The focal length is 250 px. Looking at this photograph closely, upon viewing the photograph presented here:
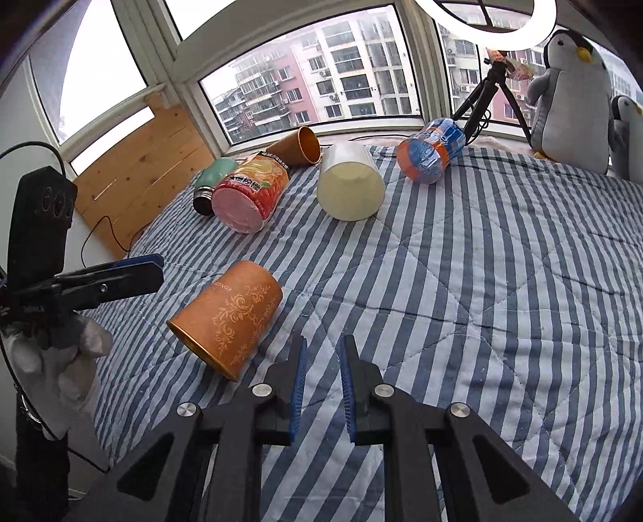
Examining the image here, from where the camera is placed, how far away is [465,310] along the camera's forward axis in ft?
0.546

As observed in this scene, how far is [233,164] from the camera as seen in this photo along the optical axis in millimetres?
424

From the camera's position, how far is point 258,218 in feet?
0.962

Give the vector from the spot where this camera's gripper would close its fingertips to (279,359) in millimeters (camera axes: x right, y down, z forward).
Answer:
(-35, 27, 59)

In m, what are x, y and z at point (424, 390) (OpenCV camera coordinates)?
(0.067, 0.073, 0.141)

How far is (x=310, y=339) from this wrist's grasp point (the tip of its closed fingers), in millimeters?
66

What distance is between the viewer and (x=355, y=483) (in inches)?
4.47

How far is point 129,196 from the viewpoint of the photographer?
1.623 feet

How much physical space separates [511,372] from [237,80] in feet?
2.754

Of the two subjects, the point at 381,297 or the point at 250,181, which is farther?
the point at 250,181

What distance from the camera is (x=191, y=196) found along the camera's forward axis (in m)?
0.540

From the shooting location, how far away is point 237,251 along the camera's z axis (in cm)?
30.7

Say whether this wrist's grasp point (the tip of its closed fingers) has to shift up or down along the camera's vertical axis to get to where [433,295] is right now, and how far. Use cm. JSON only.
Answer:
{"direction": "up", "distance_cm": 2.3}

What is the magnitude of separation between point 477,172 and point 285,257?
0.280 m

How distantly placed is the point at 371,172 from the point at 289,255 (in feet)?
0.407

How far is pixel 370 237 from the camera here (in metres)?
0.248

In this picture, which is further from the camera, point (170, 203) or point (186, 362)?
point (170, 203)

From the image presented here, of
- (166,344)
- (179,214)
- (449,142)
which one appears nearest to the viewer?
(166,344)

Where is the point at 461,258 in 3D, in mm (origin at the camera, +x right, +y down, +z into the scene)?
(125, -18, 197)

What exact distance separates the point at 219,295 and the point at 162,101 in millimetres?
774

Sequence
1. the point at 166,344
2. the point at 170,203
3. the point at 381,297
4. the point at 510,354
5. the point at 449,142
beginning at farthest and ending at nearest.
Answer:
the point at 170,203 → the point at 449,142 → the point at 166,344 → the point at 381,297 → the point at 510,354

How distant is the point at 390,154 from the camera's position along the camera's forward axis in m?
0.357

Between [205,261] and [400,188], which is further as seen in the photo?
[205,261]

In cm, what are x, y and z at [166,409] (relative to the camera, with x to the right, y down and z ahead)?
(-15.2, 12.7, 18.2)

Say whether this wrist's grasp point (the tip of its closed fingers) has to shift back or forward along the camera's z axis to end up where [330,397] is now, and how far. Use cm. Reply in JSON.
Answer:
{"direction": "forward", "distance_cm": 2.9}

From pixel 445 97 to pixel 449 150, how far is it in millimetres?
234

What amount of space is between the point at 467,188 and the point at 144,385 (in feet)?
1.465
